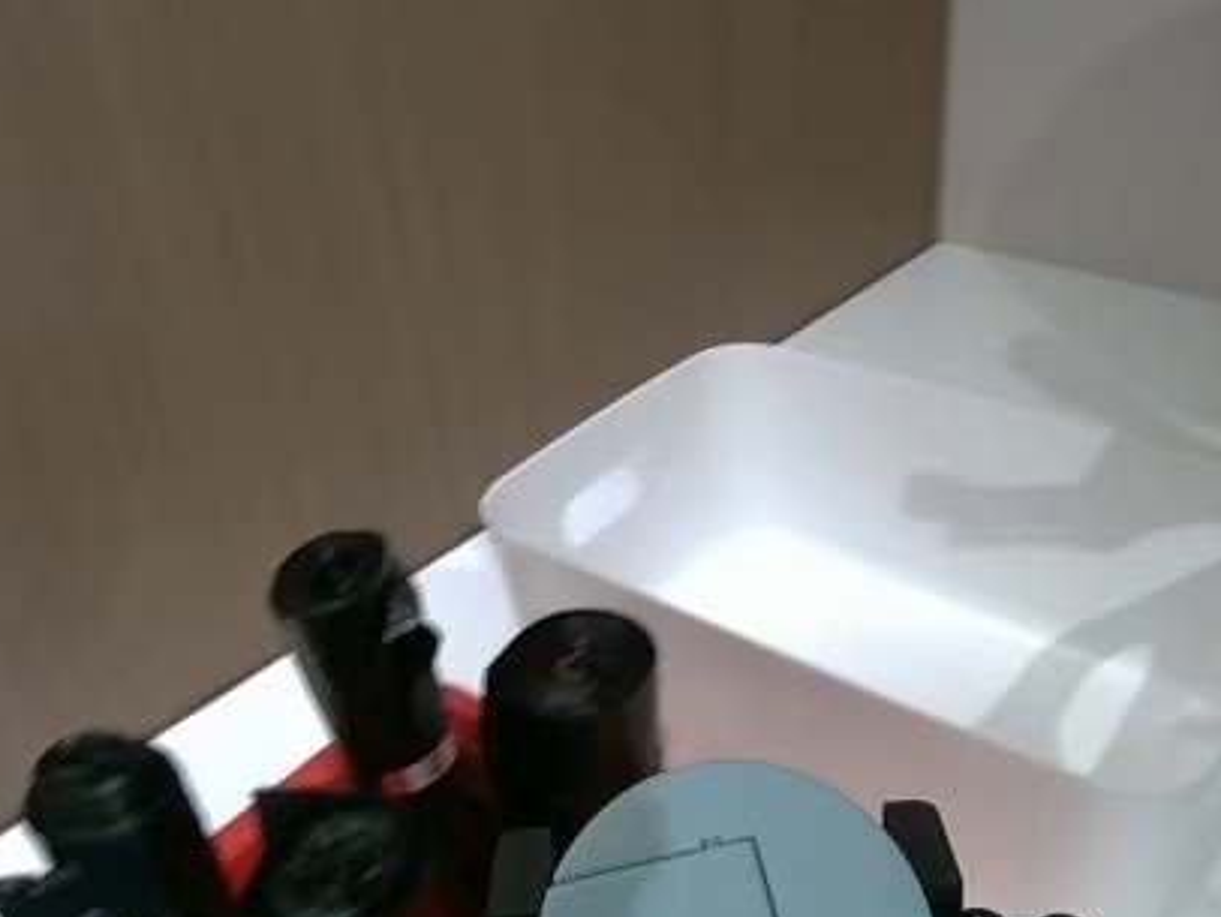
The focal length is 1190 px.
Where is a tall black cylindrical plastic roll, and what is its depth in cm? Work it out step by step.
Position in the image: (572, 738)
Opposite edges: (485, 730), (657, 730)
Size in the image = 657 - 485 = 172 px
Actual size ≈ 4.8 cm
Distance = focal length · actual size / size in the image = 1190 · 4.8 / 172 = 33.2 cm
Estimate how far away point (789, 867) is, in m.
0.161
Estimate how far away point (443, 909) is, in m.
0.288
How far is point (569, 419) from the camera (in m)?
0.713
